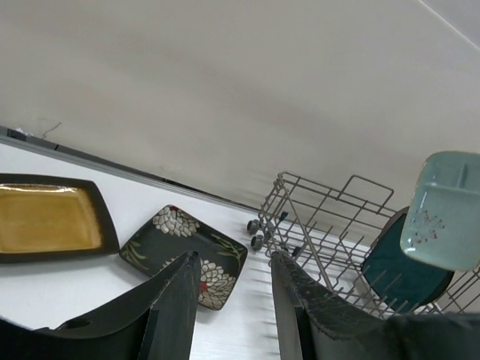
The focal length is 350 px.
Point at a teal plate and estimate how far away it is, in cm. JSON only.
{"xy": [453, 209], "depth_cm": 62.9}
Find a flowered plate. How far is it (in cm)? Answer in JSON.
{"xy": [172, 233], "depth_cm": 64.6}
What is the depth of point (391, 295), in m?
0.730
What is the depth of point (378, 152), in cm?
87.7
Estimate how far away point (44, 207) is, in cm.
55.8
